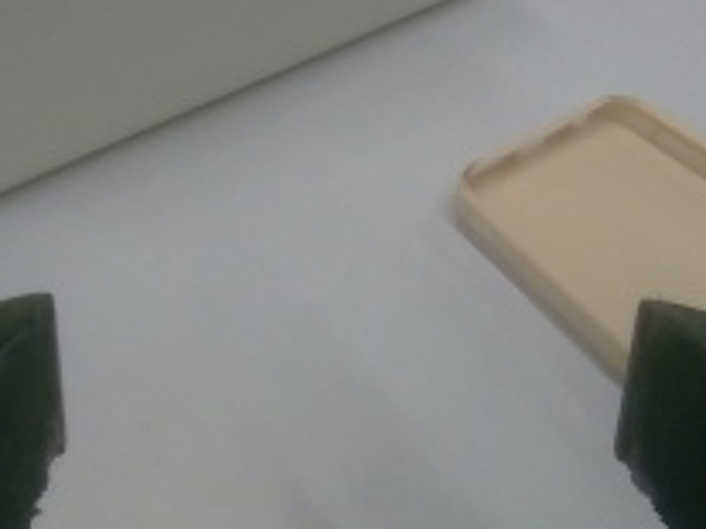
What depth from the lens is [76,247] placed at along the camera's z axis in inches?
9.87

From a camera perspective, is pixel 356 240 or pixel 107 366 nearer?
pixel 107 366

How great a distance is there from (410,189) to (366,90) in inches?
2.23

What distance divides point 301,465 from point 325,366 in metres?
0.03

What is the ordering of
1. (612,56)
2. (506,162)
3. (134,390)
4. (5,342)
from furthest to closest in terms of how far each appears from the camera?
1. (612,56)
2. (506,162)
3. (134,390)
4. (5,342)

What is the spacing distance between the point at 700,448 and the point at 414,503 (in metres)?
0.11

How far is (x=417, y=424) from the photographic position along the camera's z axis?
206 mm

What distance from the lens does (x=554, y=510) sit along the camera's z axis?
0.19 m

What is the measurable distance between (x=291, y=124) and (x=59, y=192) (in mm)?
91

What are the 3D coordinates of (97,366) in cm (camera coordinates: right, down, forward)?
(-7.9, 3.2, 22.0)

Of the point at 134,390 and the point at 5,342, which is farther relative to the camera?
the point at 134,390

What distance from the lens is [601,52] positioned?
30.4 centimetres

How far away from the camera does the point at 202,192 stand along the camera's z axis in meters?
0.27

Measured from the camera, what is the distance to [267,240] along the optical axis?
250 millimetres

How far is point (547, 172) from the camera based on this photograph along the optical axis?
10.39 inches

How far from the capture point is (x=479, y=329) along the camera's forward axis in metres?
0.23

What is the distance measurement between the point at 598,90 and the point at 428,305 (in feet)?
0.39

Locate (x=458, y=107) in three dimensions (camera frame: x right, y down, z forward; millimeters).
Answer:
(39, -59, 288)

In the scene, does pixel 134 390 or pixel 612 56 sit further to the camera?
pixel 612 56

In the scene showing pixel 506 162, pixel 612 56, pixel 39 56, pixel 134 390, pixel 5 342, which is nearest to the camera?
pixel 5 342

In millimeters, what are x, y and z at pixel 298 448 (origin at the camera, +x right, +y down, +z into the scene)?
(-15, 51, 202)

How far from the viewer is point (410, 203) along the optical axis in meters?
0.26

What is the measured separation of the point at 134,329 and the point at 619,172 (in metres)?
0.17
